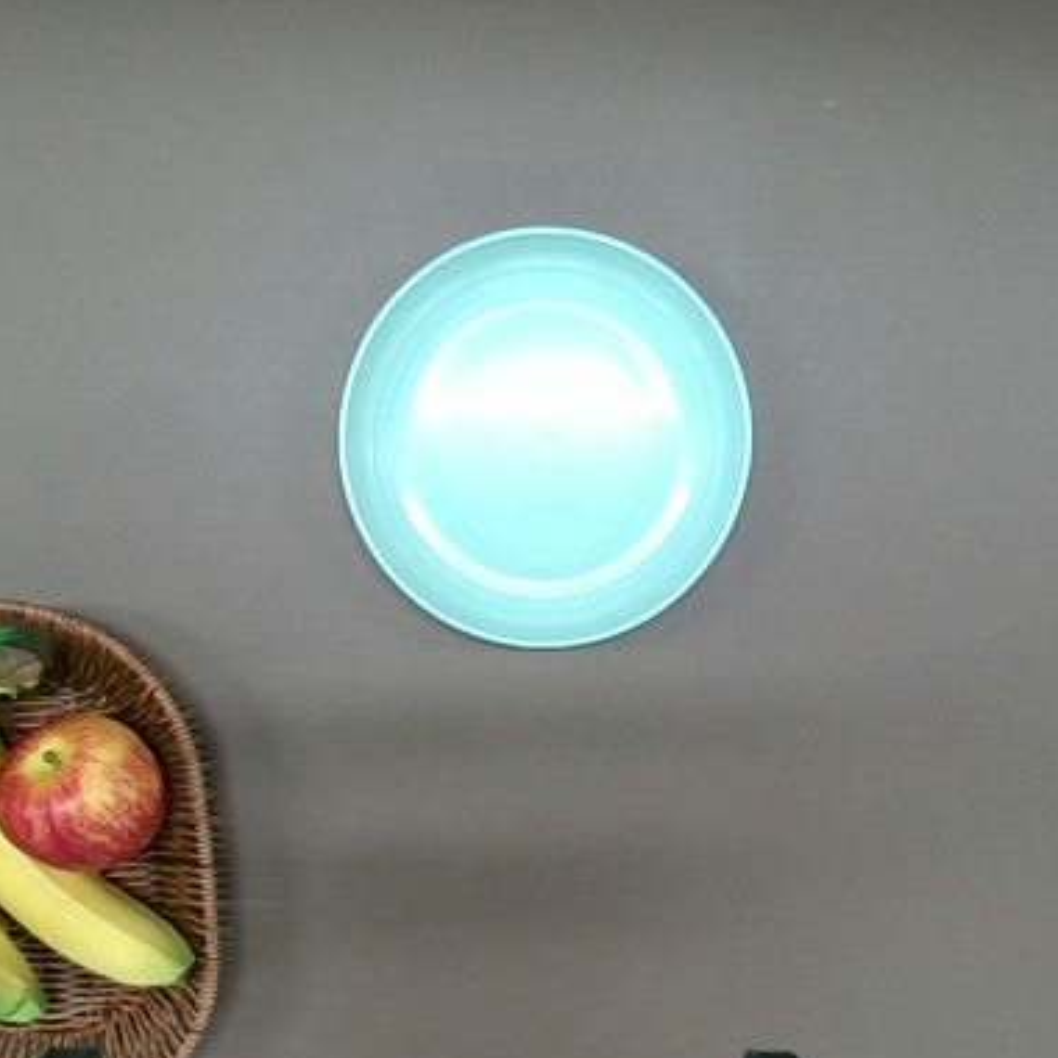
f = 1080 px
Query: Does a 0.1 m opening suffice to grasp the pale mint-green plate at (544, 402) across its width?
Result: no
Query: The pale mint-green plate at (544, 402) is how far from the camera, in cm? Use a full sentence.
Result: The pale mint-green plate at (544, 402) is at a depth of 52.9 cm.
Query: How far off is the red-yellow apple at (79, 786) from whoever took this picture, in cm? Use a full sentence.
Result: From the lens, the red-yellow apple at (79, 786) is about 49.4 cm away.
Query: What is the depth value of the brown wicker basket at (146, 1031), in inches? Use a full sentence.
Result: The estimated depth of the brown wicker basket at (146, 1031) from the camera is 22.3 in.
